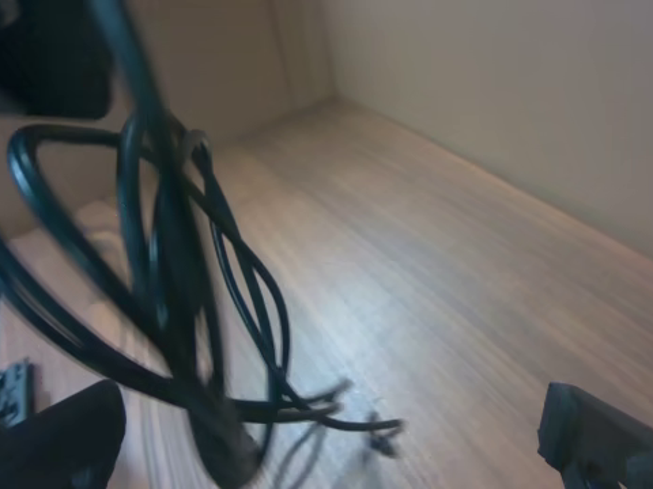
what's the real distance the spot at (x=528, y=330) to the spot at (x=529, y=74) Answer: 34.1 cm
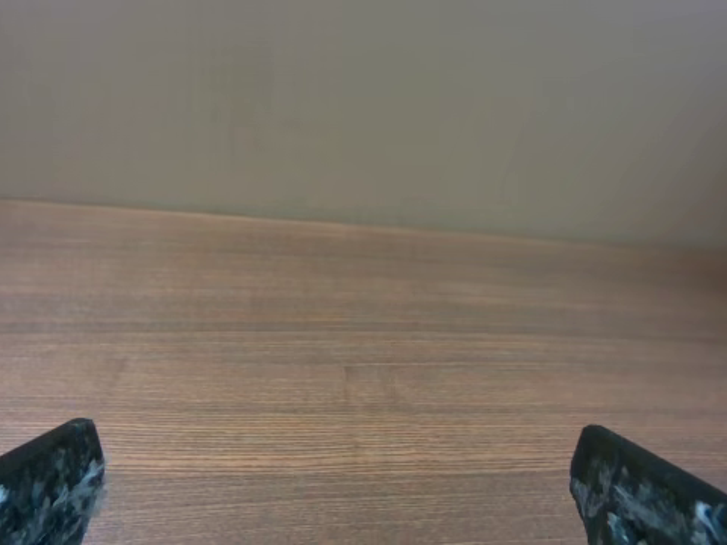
what's the real distance the plain wall @ (x=343, y=105) to the spot at (x=352, y=82) Answer: 2.7 cm
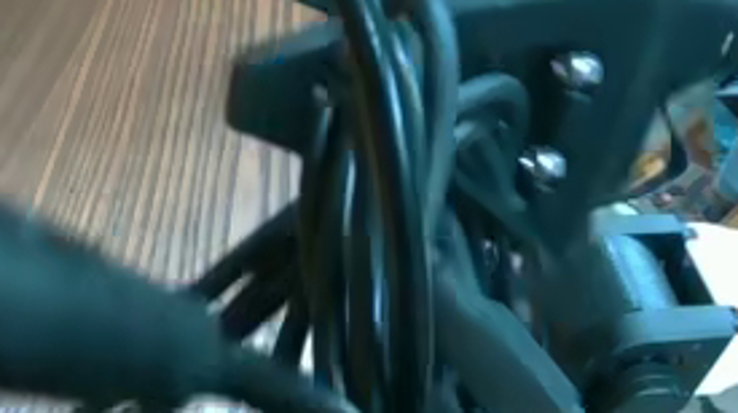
what's the real distance the spot at (x=605, y=17) to the spot at (x=269, y=210) Answer: 38.9 cm
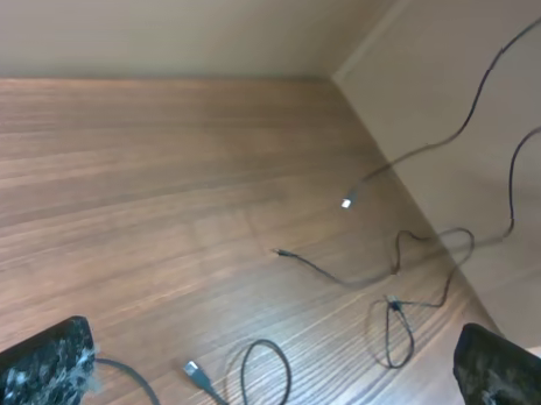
what's the real distance the spot at (x=391, y=296) to the wall @ (x=465, y=42) Answer: 53.8 cm
